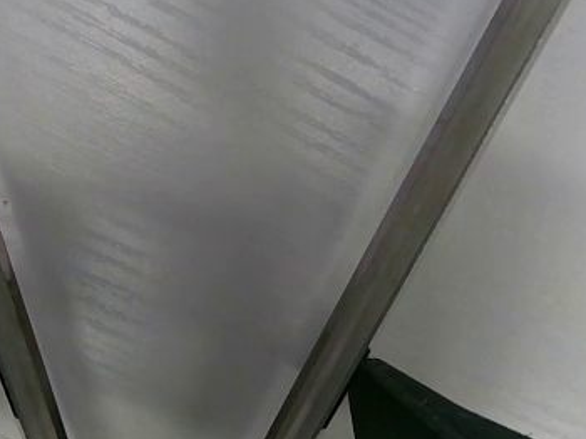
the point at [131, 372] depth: 5.7 in.
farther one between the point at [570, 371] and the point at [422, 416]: The point at [570, 371].
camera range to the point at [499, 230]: 5.6 in.
